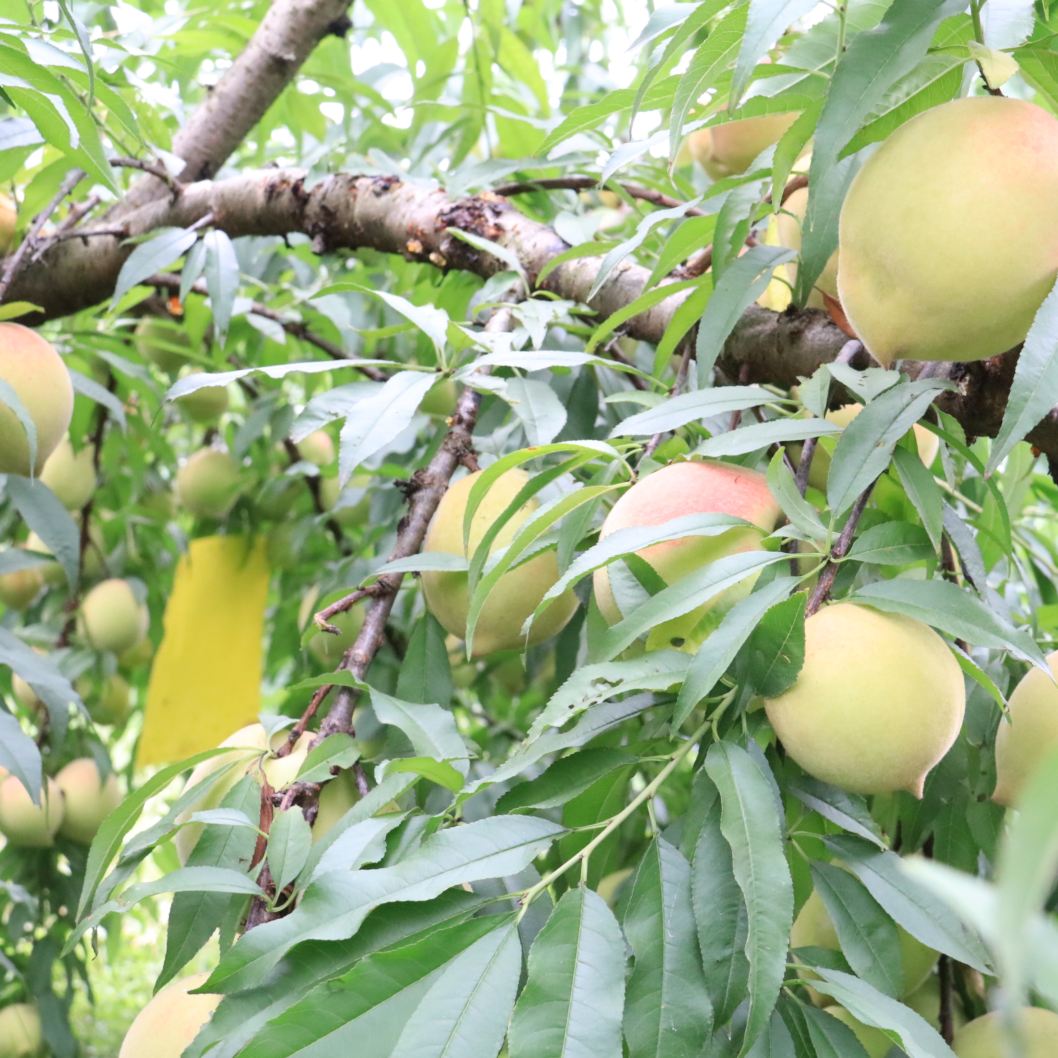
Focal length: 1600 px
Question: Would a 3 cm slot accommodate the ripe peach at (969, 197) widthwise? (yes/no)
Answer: No

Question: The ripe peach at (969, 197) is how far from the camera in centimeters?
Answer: About 48.2 cm

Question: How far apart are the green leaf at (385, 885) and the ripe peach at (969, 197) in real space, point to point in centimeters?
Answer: About 26.9 cm

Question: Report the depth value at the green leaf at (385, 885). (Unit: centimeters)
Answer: About 47.2 cm

